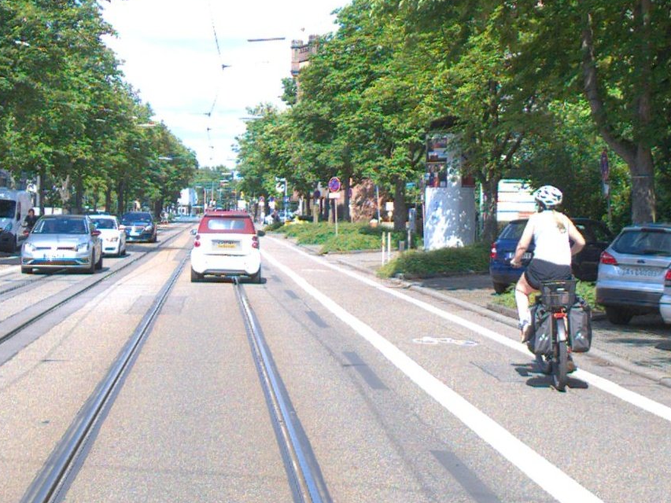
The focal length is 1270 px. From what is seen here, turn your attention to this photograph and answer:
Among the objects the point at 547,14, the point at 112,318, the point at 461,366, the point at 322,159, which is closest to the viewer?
the point at 461,366

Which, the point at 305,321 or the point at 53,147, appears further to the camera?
the point at 53,147

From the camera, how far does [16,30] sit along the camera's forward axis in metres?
43.2

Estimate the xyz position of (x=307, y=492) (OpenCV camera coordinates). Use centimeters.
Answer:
(-16, 128, 712)

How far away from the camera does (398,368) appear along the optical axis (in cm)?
1317

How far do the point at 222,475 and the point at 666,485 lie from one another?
8.63 ft

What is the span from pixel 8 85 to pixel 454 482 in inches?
1497

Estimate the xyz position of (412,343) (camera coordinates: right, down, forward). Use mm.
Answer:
(927, 1071, 15633)

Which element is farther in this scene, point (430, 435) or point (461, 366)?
point (461, 366)

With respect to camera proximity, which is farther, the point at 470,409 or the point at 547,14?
the point at 547,14

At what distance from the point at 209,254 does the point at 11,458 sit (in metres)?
19.8

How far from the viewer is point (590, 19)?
23.9 meters

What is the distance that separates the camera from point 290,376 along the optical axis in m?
12.1

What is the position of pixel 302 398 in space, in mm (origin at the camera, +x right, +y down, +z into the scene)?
(-279, 1163, 10636)

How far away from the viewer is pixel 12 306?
20.0m

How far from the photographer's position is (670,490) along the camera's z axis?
7.61 m

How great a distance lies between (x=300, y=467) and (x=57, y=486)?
1.56 m

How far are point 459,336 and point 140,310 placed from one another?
5.46 metres

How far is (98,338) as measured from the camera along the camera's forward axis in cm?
1513

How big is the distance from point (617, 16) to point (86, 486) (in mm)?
21074

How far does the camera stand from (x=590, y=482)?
7749mm

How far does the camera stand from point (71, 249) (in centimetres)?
3092

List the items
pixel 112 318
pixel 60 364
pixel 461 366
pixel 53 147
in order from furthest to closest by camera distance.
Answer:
1. pixel 53 147
2. pixel 112 318
3. pixel 461 366
4. pixel 60 364
